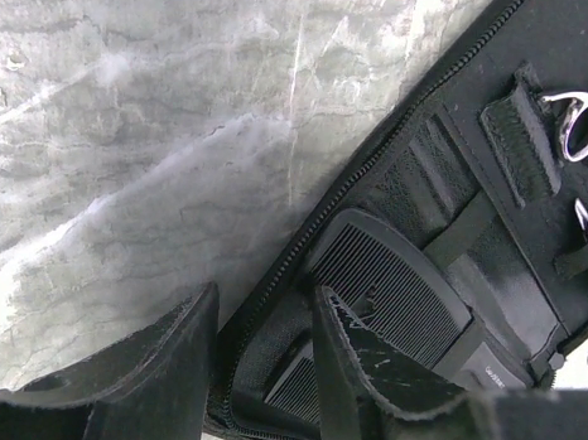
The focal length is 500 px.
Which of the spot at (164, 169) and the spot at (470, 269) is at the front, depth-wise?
The spot at (164, 169).

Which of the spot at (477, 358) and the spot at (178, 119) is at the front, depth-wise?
The spot at (178, 119).

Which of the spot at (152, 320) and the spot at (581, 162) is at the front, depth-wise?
The spot at (152, 320).

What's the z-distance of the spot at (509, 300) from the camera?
The camera is 22.7 centimeters from the spot at (509, 300).

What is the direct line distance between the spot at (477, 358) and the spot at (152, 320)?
I'd say 15.4 centimeters.

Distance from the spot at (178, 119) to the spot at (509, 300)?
About 17.6 centimeters, straight-line.

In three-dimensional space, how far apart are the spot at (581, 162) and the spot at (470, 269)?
I get 6.2 centimeters.

